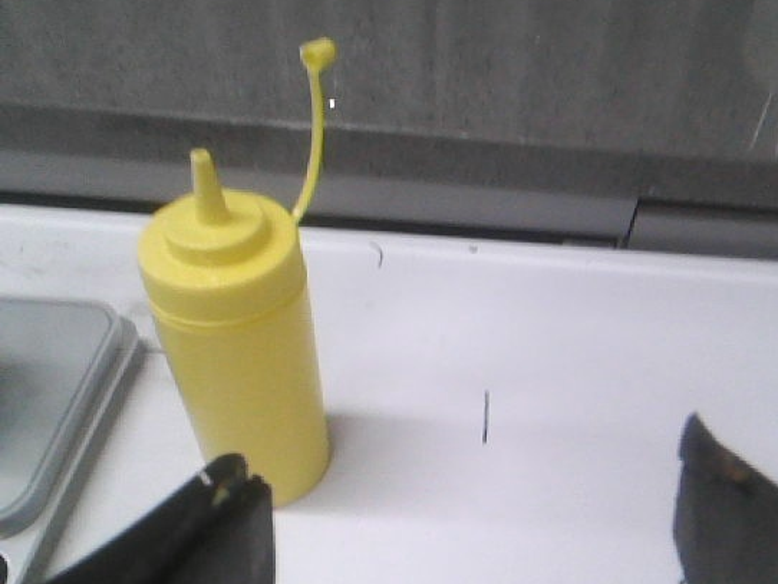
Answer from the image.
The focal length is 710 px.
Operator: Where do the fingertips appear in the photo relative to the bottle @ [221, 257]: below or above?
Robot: The fingertips appear below the bottle @ [221, 257] in the photo.
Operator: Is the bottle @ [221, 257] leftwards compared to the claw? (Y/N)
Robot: Y
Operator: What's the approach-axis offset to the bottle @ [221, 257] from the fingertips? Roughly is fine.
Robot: Still 6 inches.
